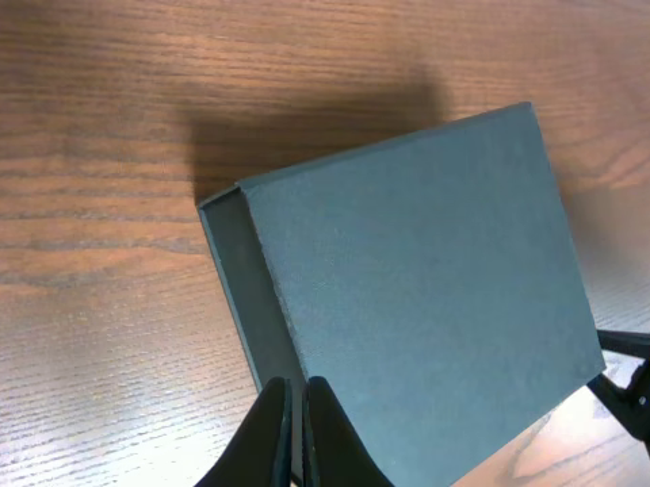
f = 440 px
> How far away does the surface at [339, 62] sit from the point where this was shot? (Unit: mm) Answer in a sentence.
The surface at [339, 62] sits 313 millimetres from the camera.
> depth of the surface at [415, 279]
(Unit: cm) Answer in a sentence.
Seen from the camera, the surface at [415, 279] lies at a depth of 22.6 centimetres.
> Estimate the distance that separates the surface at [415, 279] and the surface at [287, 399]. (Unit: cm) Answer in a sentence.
distance from the surface at [415, 279] to the surface at [287, 399] is roughly 15.1 centimetres
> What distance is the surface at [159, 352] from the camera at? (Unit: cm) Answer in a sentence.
The surface at [159, 352] appears at a camera distance of 24.2 centimetres.
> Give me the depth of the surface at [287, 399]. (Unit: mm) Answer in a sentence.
Seen from the camera, the surface at [287, 399] lies at a depth of 85 millimetres.
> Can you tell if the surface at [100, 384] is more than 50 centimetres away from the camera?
No.
